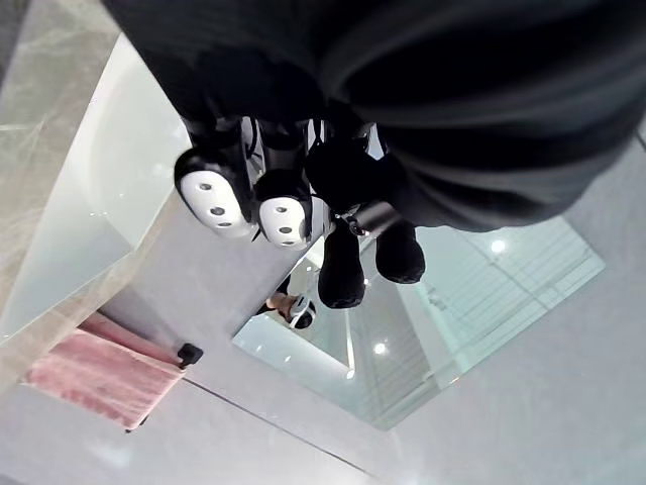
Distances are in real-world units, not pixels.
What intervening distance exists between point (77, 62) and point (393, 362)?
0.882m

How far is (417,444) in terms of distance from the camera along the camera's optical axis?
991 millimetres

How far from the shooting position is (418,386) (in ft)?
2.975

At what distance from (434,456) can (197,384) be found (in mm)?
799

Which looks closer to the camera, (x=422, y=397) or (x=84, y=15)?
(x=84, y=15)

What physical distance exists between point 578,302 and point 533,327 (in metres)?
0.128

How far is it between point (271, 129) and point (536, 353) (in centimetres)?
102.0

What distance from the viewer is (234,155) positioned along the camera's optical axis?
3.19 inches

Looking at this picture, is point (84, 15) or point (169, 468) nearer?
point (84, 15)

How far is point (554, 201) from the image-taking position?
62 millimetres

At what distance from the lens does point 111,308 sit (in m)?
0.770

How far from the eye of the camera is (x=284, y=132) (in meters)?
0.083

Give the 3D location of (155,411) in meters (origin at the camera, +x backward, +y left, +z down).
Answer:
(-0.890, 0.518, 0.468)

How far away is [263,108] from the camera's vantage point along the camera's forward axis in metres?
0.073

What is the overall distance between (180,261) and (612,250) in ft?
3.483

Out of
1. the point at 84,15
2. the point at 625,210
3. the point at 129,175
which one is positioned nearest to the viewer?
the point at 84,15

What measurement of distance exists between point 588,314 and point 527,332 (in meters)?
0.163

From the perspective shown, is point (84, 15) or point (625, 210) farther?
point (625, 210)

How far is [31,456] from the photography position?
0.941 meters

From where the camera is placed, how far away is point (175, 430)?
92.0 centimetres

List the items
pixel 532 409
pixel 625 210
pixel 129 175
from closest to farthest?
pixel 129 175 < pixel 625 210 < pixel 532 409

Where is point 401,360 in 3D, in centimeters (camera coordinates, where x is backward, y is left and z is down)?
(-87.0, -19.8, 30.9)

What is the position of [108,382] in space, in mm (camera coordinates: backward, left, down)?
(-824, 610, 354)
